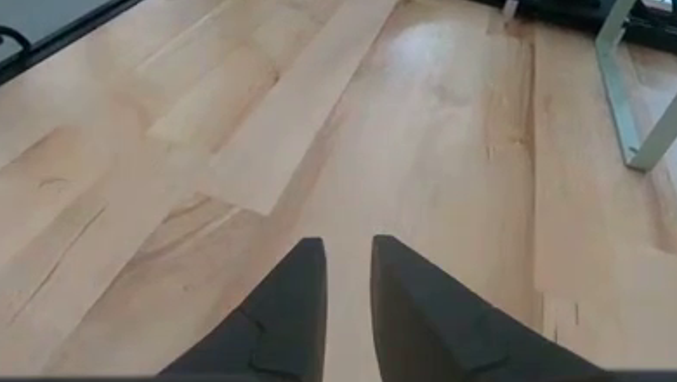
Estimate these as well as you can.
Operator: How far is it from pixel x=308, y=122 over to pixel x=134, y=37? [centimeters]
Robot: About 15.7 cm, straight-line.
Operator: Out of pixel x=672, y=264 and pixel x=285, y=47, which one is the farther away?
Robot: Pixel x=285, y=47, it's more distant.
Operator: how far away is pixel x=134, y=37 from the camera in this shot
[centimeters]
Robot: Around 41.1 cm.
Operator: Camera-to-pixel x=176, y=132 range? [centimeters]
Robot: Around 33.3 cm.
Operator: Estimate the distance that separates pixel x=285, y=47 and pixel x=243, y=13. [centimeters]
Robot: Straight line: 6.6 cm.
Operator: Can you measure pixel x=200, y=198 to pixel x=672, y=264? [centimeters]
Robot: Somewhere around 26.1 cm.
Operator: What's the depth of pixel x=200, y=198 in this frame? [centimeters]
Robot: 29.4 cm, roughly.
